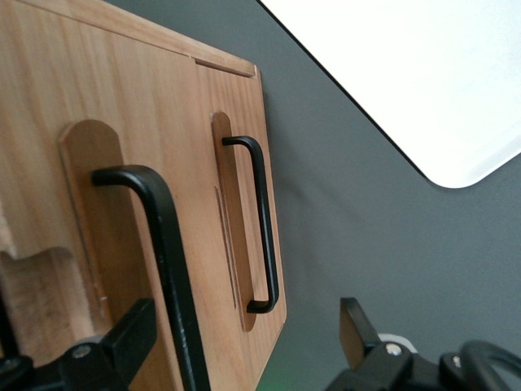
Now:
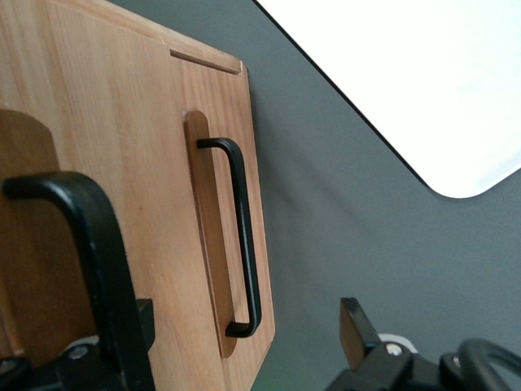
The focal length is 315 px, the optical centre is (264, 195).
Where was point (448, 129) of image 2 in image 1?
[444, 126]
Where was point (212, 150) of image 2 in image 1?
[235, 147]
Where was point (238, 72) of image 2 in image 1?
[252, 75]
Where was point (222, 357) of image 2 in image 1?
[244, 330]
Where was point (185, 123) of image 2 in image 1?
[212, 123]
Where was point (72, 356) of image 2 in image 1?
on the gripper
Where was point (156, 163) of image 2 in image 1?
[192, 158]
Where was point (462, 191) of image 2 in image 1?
[458, 181]
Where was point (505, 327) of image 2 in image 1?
[497, 305]
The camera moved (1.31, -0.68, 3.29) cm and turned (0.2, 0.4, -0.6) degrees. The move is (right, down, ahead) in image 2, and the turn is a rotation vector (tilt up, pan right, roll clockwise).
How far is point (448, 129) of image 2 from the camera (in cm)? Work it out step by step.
Match in image 1: (444, 126)
Lens distortion: small
Without the rotation = (444, 126) rotated by (-0.2, -0.4, 0.6) degrees = (442, 129)
Disparity in x = 442 - 448 = -6 px, too small to triangulate
Depth by eye ≈ 29.3 cm
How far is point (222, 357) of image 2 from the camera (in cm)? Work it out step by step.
Match in image 1: (244, 330)
Lens distortion: small
Without the rotation = (244, 330) rotated by (-0.2, -0.4, 0.6) degrees = (240, 331)
Disparity in y = 331 - 357 = -26 px
Pixels from centre = 331 - 195 = 136 px
Depth = (focal length * move down - pixels from centre * move ahead) / disparity = (315 * (-0.68) - 136 * 3.29) / (-26) = (-214.2 - 447.44) / (-26) = -661.64 / (-26) = 25.4 cm
